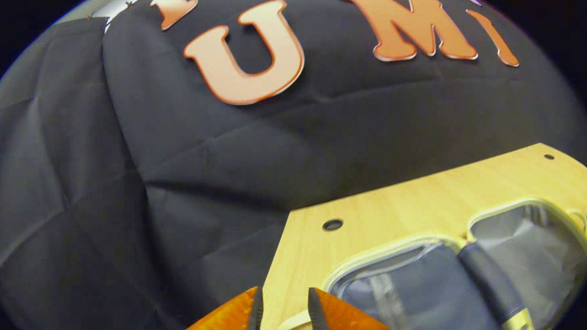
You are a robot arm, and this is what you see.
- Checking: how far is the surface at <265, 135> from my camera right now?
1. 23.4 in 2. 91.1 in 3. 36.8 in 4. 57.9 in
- 1.
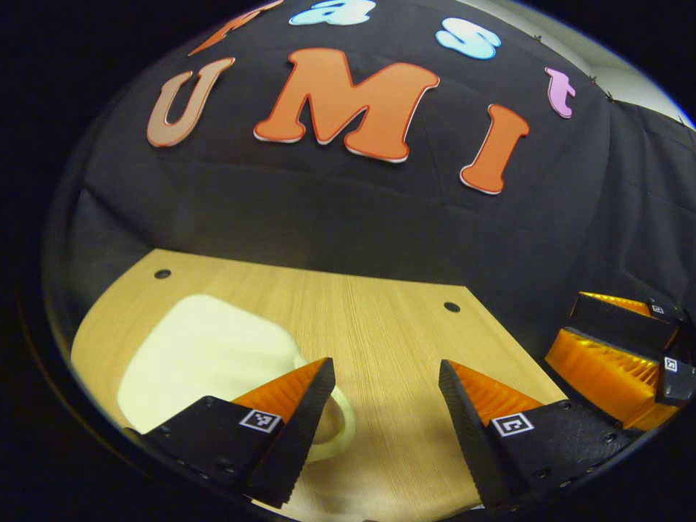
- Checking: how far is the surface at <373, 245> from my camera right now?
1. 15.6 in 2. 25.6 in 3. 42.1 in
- 2.
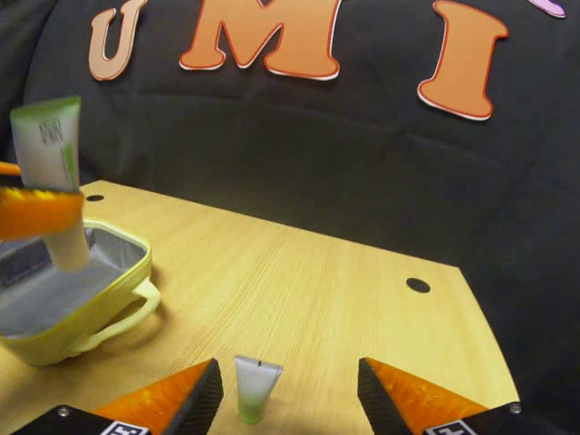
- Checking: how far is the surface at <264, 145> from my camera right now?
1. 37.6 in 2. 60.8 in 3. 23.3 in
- 3.
